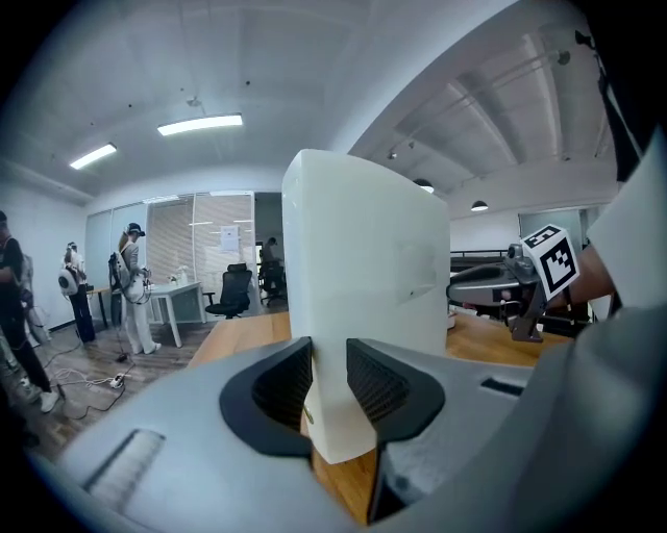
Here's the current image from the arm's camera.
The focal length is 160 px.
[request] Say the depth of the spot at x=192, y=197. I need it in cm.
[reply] It's about 212.9 cm away.
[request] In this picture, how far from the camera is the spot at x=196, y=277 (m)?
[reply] Maybe 2.217 m.
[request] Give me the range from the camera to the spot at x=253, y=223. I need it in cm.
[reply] Depth: 257.4 cm.
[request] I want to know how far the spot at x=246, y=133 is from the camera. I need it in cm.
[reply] It's about 222.9 cm away.
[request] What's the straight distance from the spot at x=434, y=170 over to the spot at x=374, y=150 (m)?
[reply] About 2.127 m, straight-line.
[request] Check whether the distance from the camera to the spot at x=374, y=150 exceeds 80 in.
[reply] yes
